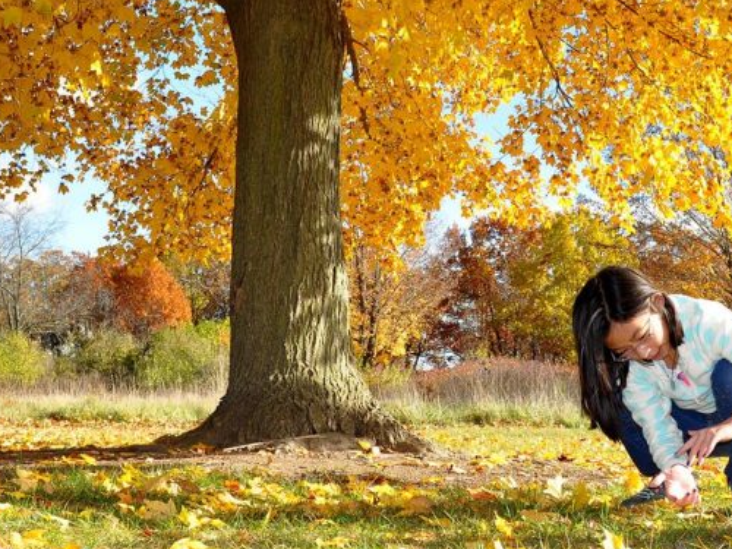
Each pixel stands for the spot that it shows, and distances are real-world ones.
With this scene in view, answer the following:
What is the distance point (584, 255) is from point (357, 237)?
20.4m

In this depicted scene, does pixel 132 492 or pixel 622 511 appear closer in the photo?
pixel 622 511

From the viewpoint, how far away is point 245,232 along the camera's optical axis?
25.0 feet

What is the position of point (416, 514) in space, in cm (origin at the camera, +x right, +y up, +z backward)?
(23, -106, -453)

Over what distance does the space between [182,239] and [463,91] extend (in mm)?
4132

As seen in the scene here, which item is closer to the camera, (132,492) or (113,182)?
(132,492)

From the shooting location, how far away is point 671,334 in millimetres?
4061

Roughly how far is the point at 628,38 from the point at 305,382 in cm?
513

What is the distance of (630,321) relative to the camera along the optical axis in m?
3.85

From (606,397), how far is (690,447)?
469 mm

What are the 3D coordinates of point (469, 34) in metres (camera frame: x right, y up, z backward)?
(1.14, 2.65, -10.93)

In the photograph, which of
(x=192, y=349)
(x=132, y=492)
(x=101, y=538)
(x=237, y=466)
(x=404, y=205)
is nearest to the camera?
(x=101, y=538)

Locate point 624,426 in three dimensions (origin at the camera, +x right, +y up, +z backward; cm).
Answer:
(111, -66, -431)

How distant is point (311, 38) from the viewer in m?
7.70

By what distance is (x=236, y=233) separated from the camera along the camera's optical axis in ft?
25.3

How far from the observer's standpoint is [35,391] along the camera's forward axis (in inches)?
829

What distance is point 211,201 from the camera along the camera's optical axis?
42.0 ft

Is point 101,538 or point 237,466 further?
point 237,466

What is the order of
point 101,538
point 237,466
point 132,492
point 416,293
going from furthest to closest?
point 416,293 > point 237,466 > point 132,492 > point 101,538

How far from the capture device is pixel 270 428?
721 centimetres

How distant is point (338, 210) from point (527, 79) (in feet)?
14.5

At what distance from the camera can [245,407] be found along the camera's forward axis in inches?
289

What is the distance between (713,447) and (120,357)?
2384cm
